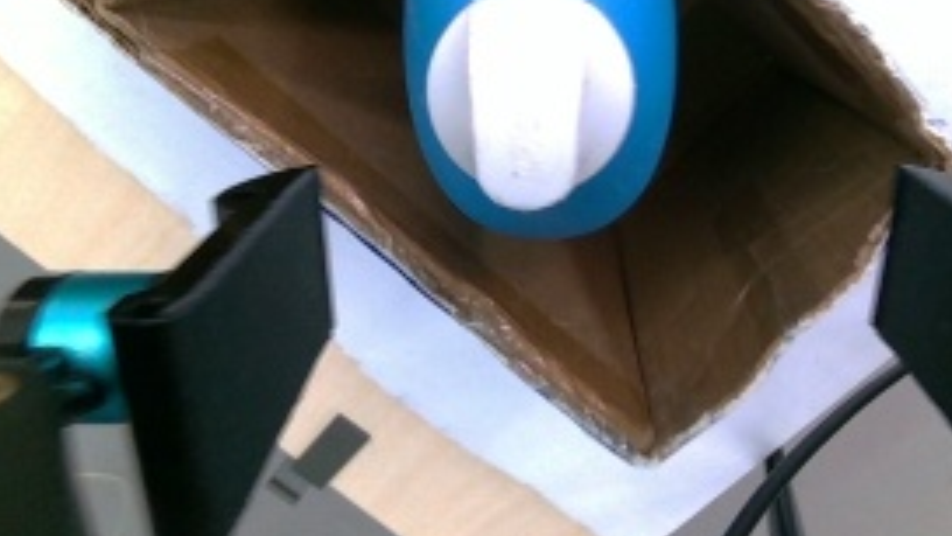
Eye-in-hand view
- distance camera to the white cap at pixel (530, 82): 10.8 centimeters.
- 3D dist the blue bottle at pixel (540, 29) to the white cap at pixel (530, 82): 0.8 centimeters.
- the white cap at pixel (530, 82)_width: 3.2 centimeters.
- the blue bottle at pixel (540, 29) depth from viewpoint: 11.0 centimeters.
